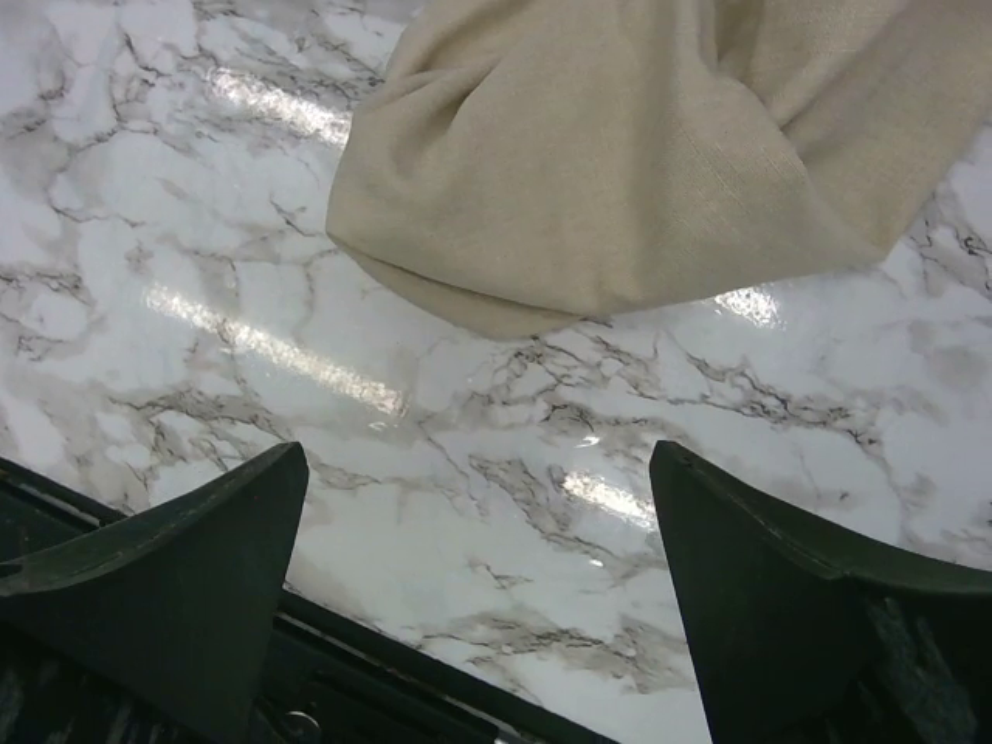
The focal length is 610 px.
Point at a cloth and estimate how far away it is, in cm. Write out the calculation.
Location: (560, 161)
Edges: (340, 168), (947, 168)
Size in pixels = 947 - 340 = 607 px
Physical size ≈ 27.3 cm
Depth = focal length × physical size / size in pixels = 610 × 27.3 / 607 = 27.4 cm
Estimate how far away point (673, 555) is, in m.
0.131
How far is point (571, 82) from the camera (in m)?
0.261
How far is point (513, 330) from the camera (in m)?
0.302
